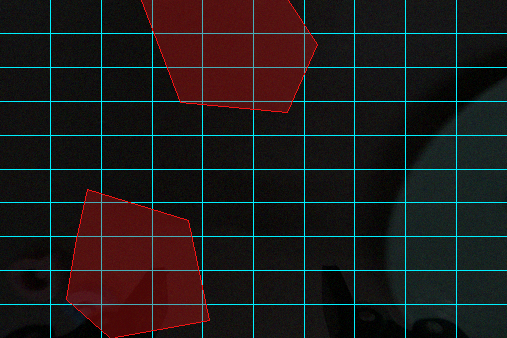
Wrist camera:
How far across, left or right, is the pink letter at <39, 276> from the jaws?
Left: 132mm
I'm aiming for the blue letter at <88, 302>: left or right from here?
Left
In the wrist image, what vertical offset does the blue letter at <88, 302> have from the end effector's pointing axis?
Down: 42mm
